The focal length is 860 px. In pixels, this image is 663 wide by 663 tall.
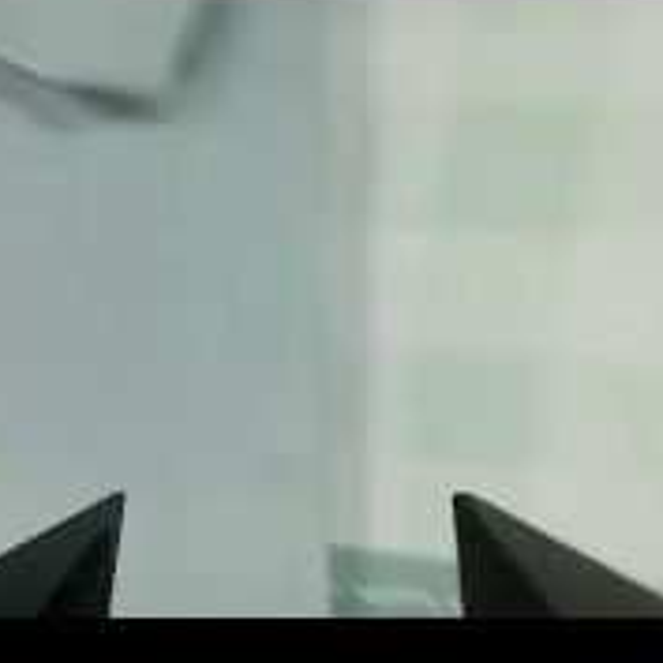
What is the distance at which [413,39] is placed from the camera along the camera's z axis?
247 millimetres

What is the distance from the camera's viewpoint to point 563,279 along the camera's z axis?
0.254 m

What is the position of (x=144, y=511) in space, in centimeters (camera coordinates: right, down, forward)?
(-7.4, 7.2, 33.6)

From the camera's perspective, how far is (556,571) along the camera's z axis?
151 millimetres

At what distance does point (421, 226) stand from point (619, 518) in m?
0.110

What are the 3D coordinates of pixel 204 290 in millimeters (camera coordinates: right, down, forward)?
(-44, -14, 297)

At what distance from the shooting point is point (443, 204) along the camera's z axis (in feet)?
0.849

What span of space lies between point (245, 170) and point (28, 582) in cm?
17.1

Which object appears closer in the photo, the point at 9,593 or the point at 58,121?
the point at 9,593

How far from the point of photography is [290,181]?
27.4cm

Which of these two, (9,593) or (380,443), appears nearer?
(9,593)

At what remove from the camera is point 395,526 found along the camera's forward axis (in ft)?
0.976

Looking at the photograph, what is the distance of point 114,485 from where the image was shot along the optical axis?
33.7 centimetres

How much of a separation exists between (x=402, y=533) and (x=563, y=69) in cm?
15.8

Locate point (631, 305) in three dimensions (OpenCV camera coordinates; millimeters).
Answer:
(85, -7, 250)

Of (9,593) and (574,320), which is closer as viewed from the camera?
(9,593)

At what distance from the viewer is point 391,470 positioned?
291mm

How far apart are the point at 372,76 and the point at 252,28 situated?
0.042 m

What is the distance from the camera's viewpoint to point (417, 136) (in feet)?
0.838

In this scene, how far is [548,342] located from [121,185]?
15.1cm

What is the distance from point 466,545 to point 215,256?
144 millimetres
